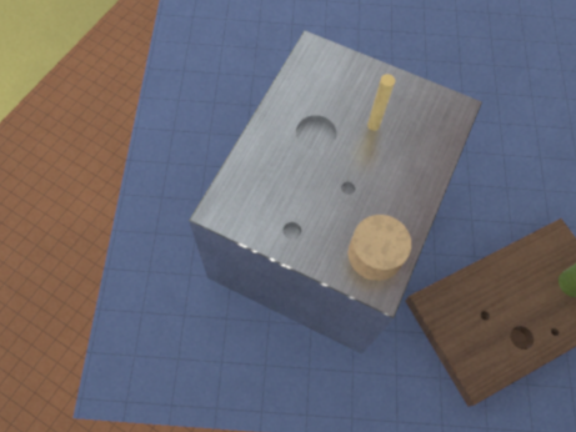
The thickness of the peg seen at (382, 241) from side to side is 2 cm.
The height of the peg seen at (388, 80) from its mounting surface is 3 cm.
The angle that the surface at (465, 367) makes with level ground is 0°.
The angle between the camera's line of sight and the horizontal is 67°.
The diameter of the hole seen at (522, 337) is 1 cm.
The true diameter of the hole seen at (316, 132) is 2 cm.
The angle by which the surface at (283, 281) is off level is 90°.
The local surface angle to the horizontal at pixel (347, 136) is 0°.
